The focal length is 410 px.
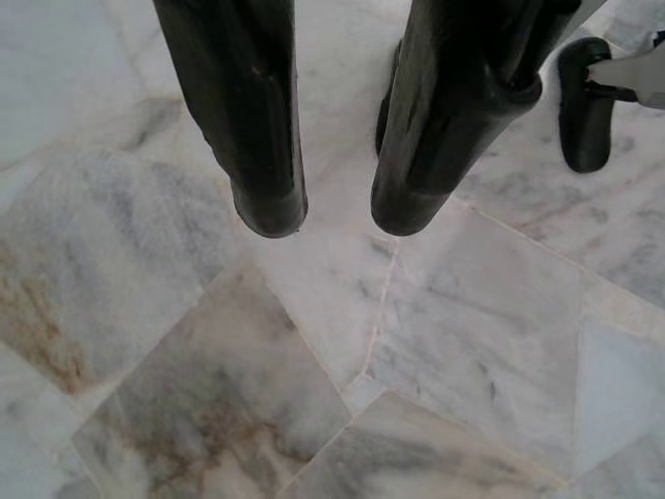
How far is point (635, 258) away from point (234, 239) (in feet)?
2.081

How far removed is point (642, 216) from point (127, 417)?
2.918 feet

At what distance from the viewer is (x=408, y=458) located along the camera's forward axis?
675mm

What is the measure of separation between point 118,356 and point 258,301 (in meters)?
0.248

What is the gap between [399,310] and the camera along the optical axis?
0.658 m

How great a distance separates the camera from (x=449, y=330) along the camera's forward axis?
0.660 meters

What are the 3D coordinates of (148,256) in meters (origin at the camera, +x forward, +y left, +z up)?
(0.653, 0.299, -0.014)

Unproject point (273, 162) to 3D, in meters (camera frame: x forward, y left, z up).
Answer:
(0.068, 0.010, 0.014)

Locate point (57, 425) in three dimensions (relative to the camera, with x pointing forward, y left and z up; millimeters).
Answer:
(680, 463, -296)

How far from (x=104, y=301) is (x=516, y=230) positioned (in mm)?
667

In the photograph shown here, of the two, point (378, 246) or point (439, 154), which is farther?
point (378, 246)

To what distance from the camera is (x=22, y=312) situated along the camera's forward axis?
2.181ft

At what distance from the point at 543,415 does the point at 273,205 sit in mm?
743

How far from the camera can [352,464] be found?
67.6cm

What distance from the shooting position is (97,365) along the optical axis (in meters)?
0.670

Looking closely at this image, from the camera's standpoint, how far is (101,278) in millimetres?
658

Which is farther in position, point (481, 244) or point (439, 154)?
point (481, 244)

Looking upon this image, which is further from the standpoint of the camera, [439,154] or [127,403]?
[127,403]

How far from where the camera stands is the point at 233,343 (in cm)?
66.2

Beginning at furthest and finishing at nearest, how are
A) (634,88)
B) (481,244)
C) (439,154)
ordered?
(481,244), (634,88), (439,154)

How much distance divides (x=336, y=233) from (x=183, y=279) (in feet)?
0.833

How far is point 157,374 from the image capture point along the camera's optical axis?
2.195 ft

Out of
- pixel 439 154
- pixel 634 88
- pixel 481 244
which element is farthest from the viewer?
pixel 481 244
